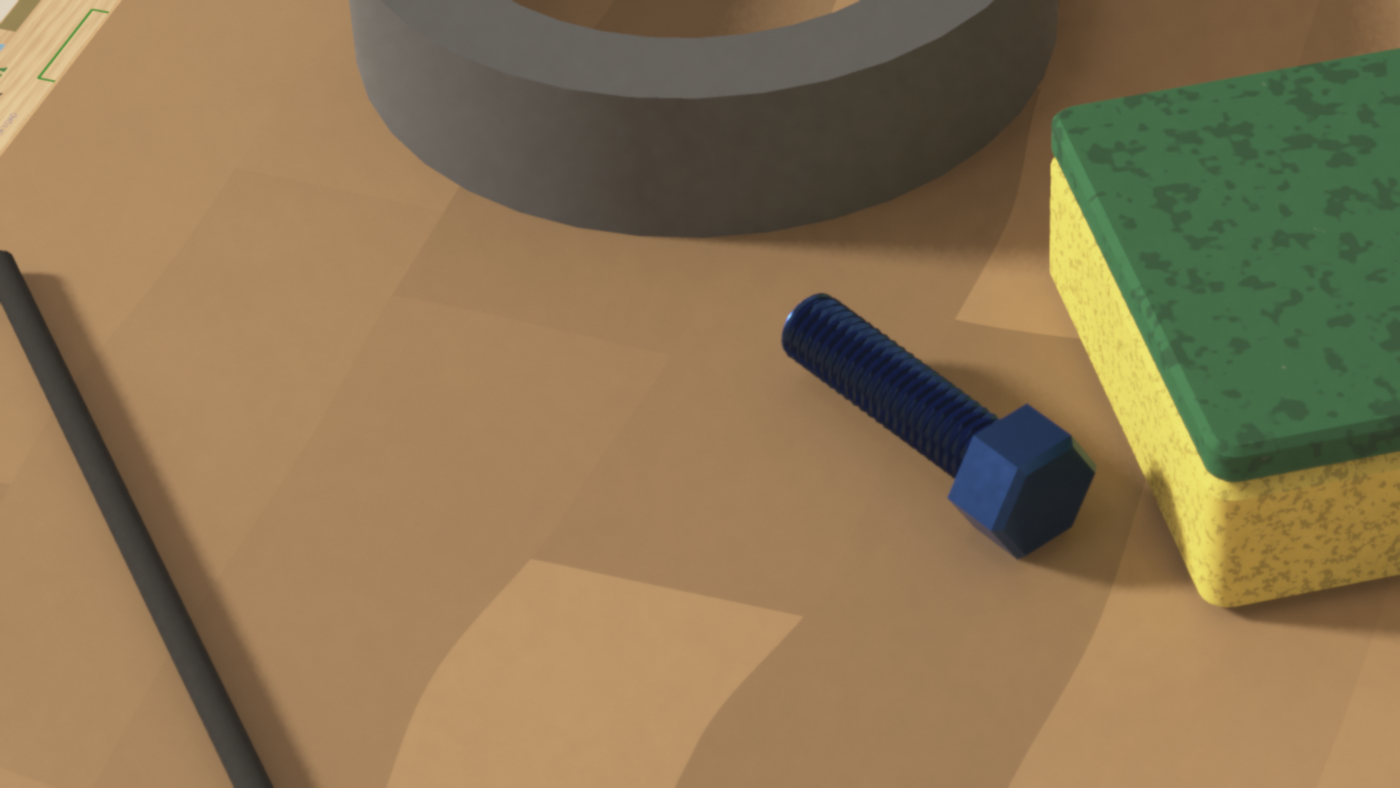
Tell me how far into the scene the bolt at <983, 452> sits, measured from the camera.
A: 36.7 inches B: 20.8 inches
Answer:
B
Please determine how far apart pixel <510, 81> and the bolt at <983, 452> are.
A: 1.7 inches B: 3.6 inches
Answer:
B
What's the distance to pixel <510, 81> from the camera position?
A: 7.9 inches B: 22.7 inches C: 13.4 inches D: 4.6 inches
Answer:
B
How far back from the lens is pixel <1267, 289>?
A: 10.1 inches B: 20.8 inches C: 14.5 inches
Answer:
B
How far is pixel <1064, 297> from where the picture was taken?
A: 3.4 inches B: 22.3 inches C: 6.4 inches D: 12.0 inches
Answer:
B
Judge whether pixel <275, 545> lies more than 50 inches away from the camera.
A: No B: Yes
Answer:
A
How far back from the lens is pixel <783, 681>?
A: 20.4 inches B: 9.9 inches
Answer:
A
